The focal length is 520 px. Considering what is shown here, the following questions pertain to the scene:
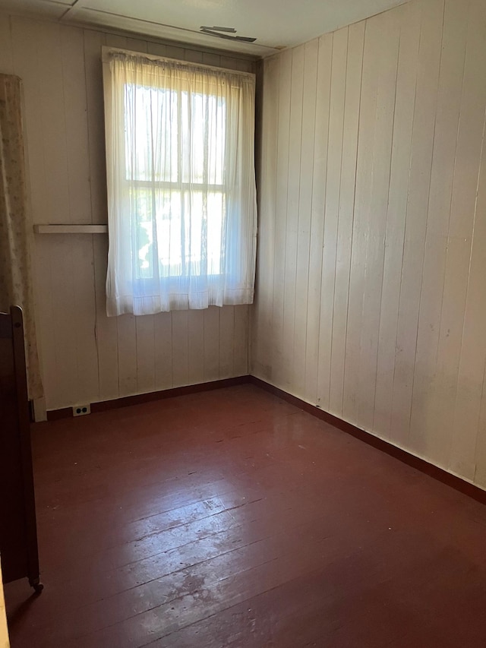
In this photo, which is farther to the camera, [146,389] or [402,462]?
[146,389]

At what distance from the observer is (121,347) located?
12.2 ft

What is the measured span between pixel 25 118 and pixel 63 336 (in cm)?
137

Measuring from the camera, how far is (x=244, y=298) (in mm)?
4039

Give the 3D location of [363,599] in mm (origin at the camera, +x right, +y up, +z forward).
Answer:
(449, -1024, 1955)

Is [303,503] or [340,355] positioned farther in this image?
[340,355]

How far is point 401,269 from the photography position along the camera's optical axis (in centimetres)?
291

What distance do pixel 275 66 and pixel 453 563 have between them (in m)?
3.24

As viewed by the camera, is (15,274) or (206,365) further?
(206,365)

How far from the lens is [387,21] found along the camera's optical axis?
283cm

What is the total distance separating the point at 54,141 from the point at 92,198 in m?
0.40

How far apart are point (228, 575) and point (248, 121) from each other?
9.74 feet

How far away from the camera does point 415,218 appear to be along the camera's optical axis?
9.19 feet

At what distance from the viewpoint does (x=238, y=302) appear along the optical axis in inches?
158

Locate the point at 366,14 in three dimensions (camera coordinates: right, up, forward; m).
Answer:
(0.68, 1.71, 2.90)

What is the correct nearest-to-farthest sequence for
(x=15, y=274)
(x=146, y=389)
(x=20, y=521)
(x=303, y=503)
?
(x=20, y=521)
(x=303, y=503)
(x=15, y=274)
(x=146, y=389)

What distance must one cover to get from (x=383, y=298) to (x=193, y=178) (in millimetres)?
1535

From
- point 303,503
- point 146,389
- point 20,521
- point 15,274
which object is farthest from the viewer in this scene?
point 146,389

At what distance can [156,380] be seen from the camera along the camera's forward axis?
3.91 meters

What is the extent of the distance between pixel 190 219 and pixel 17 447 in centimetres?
219

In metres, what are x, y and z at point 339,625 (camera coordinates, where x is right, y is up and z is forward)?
(0.34, -1.05, 1.83)

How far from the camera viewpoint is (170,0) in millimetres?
2773

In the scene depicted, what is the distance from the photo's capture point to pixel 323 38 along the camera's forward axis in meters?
3.24
